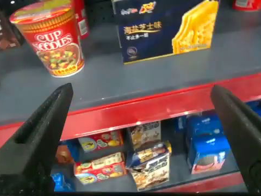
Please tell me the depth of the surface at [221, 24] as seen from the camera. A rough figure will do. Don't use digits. Thirty-nine centimetres
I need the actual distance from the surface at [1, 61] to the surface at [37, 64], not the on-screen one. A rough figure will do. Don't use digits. Nine centimetres
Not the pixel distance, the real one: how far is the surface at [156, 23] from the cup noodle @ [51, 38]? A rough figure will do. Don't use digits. Sixteen centimetres
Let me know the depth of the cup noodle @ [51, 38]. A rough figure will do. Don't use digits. Twenty-five centimetres
